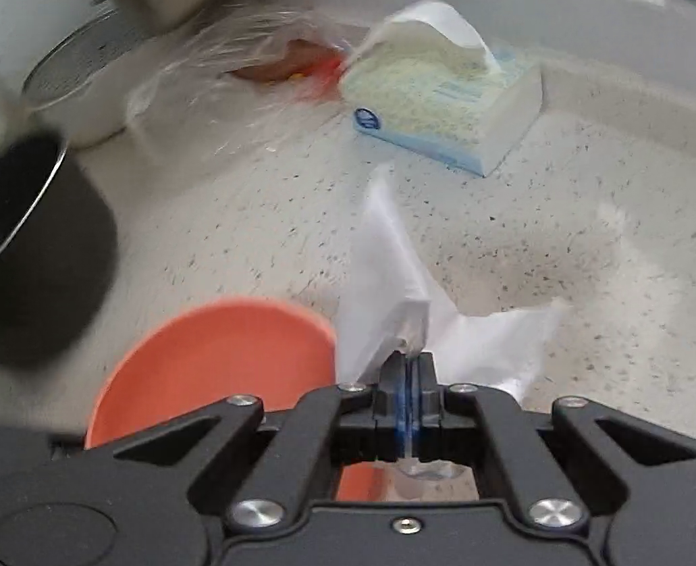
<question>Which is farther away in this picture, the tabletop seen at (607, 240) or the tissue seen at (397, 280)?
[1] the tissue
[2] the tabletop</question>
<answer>2</answer>
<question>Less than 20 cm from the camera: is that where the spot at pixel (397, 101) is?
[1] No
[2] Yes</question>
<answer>1</answer>
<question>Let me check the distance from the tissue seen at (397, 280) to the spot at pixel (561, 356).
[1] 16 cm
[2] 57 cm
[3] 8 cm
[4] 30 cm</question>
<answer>1</answer>
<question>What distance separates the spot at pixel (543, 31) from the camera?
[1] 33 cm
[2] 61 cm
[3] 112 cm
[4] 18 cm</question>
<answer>1</answer>
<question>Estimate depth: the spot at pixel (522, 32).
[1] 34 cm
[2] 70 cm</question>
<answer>1</answer>
